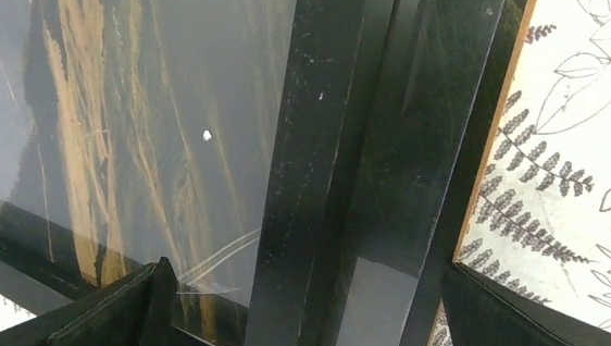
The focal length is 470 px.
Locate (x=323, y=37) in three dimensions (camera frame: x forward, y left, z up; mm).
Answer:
(127, -5, 36)

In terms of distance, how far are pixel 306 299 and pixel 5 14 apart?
188 mm

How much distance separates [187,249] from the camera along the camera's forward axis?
0.648 feet

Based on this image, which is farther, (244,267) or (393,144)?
(244,267)

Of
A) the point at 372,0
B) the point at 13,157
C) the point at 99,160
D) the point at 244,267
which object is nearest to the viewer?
the point at 372,0

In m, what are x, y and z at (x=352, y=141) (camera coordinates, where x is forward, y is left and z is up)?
(0.139, -0.014, 0.009)

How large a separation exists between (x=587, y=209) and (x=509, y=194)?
2.2 cm

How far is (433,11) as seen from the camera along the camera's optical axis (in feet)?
0.425

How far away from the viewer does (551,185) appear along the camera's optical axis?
134 millimetres

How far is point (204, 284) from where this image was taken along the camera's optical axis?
0.197 meters

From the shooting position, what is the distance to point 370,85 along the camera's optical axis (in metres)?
0.135

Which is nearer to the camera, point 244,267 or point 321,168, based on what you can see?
point 321,168

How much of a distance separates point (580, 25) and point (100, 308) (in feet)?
0.451

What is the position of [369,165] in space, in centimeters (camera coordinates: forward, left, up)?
(14.6, -2.0, 0.2)

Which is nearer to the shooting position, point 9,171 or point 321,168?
point 321,168

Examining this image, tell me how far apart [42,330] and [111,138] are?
12.9 cm

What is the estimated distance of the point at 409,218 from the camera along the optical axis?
0.146 meters

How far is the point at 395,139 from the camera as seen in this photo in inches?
5.57

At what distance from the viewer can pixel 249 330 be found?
6.39 inches

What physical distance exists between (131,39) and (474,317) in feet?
0.523

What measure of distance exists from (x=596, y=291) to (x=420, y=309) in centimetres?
5.3

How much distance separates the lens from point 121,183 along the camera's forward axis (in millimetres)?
207

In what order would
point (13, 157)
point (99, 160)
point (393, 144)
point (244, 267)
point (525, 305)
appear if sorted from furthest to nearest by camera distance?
point (13, 157) → point (99, 160) → point (244, 267) → point (393, 144) → point (525, 305)
